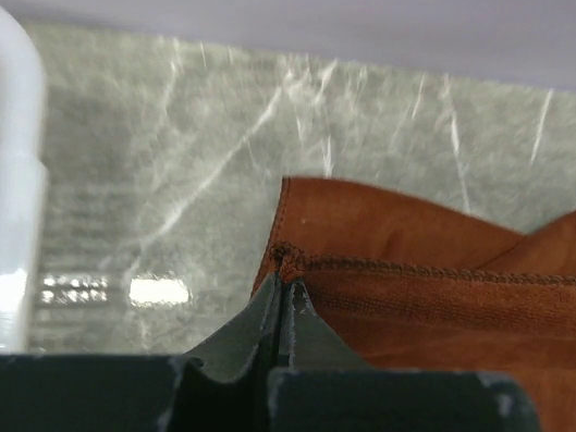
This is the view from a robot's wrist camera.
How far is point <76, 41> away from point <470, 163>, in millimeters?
276 mm
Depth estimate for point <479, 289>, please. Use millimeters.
163 mm
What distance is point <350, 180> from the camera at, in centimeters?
28.9 cm
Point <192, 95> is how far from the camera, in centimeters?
27.8 cm
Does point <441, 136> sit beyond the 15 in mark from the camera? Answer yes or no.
no
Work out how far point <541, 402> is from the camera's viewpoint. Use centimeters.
28.5 cm
